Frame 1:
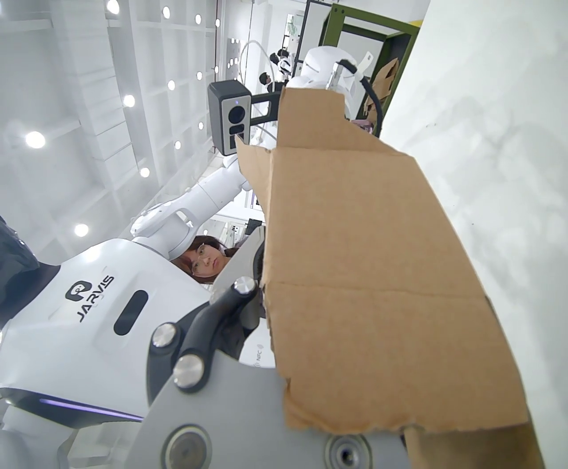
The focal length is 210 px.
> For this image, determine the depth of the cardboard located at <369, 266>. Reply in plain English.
The cardboard located at <369, 266> is at a depth of 2.8 in.
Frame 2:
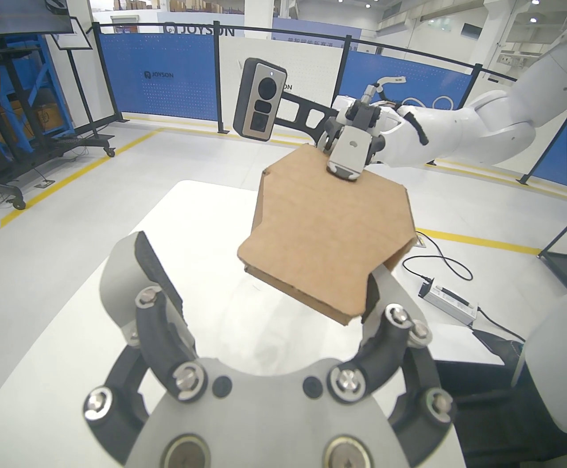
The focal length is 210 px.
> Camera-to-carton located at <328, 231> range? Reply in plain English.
Along the camera's viewing axis, the carton located at <328, 231> is 3.6 in out.
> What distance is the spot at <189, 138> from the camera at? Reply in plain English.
The spot at <189, 138> appears at a camera distance of 105.1 in.
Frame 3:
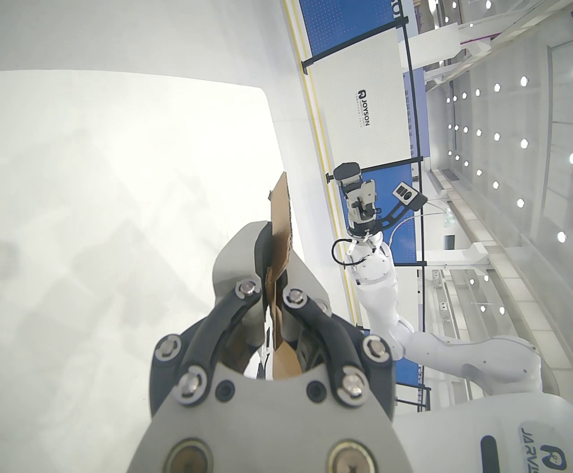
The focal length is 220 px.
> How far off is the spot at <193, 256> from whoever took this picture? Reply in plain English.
By my estimate, the spot at <193, 256> is 15.0 in from the camera.
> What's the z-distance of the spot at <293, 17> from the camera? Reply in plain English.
The camera is separated from the spot at <293, 17> by 93.9 in.
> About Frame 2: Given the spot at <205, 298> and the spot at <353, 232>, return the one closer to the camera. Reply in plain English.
Of the spot at <205, 298> and the spot at <353, 232>, nearest the camera position is the spot at <353, 232>.
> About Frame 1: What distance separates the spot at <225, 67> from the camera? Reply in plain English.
The range from the camera to the spot at <225, 67> is 250.4 in.
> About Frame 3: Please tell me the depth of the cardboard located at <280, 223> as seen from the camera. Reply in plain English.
The estimated depth of the cardboard located at <280, 223> from the camera is 4.7 in.
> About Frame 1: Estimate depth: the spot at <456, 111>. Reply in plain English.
From the lens, the spot at <456, 111> is about 11.9 in away.
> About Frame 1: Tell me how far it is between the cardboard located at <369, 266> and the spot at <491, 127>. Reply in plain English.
The actual distance between the cardboard located at <369, 266> and the spot at <491, 127> is close to 12.8 in.
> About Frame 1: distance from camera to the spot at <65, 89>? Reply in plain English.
In camera coordinates, the spot at <65, 89> has a depth of 133.3 in.
